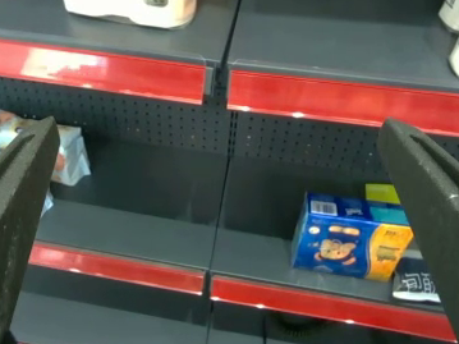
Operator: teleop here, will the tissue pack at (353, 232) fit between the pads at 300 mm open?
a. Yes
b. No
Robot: a
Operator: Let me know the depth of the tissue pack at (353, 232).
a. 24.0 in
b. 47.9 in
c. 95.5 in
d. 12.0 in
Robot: a
